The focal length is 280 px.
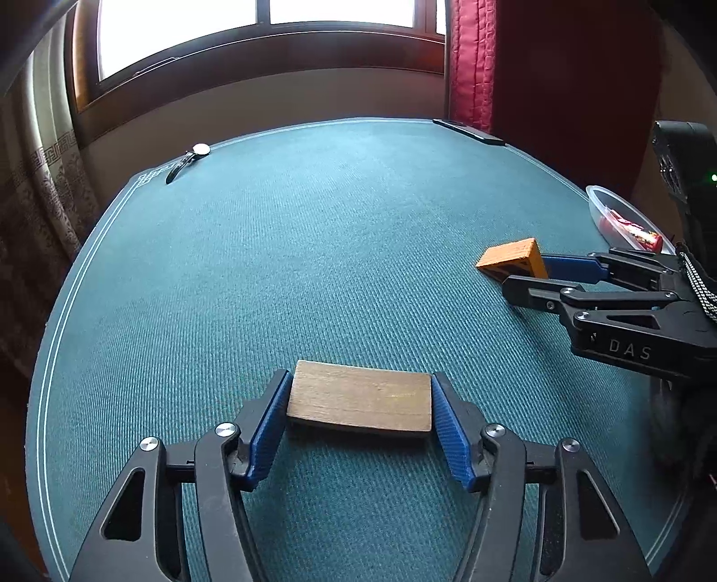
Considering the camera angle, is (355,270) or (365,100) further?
(365,100)

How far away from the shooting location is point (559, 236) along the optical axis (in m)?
0.219

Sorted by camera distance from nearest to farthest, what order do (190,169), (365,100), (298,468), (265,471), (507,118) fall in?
(265,471)
(298,468)
(190,169)
(507,118)
(365,100)

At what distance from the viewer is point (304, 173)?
0.902ft

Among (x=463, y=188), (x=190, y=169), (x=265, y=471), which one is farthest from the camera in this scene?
(x=190, y=169)

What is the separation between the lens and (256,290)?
0.162m

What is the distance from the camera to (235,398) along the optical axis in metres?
0.118

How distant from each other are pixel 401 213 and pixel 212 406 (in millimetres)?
195

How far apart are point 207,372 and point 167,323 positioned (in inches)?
2.03

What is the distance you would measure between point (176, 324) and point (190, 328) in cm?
1.3

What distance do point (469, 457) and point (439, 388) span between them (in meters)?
0.038

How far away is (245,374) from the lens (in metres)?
0.126

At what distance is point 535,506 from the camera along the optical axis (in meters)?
0.081

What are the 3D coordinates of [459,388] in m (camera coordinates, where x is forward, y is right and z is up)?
(0.123, 0.048, -0.041)

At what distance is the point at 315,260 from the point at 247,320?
0.060m

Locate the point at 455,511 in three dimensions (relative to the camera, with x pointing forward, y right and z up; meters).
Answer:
(0.086, 0.040, -0.087)

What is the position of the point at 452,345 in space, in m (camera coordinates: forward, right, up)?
(0.139, 0.049, -0.022)

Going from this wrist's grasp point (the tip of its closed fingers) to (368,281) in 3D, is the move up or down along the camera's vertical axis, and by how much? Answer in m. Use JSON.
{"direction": "up", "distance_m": 0.048}

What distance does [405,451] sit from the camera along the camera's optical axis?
0.345ft

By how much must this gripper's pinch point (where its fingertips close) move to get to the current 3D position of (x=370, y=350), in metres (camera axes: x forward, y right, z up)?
(0.006, 0.006, 0.011)

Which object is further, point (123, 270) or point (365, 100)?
point (365, 100)

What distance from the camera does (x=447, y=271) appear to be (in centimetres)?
17.5

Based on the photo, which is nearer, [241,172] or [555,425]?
[555,425]

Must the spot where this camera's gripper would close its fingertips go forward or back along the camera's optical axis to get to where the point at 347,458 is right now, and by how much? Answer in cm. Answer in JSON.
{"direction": "back", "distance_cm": 2.8}

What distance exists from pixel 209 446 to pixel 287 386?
0.152 feet

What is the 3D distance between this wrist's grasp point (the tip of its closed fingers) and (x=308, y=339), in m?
0.033

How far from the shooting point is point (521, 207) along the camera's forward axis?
0.249m
